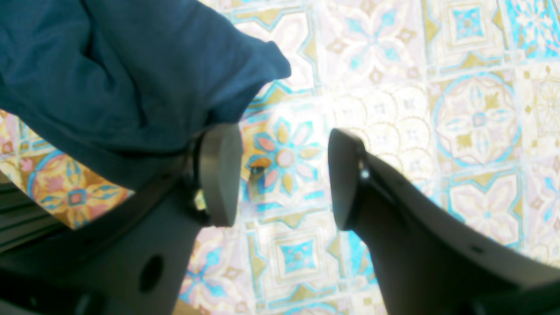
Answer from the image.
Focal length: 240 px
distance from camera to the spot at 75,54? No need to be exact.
approx. 18 centimetres
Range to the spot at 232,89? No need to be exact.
approx. 19 centimetres
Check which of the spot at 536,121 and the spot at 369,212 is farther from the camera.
the spot at 536,121
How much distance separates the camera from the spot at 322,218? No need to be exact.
approx. 22 centimetres
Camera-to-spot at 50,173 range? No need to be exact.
approx. 20 centimetres
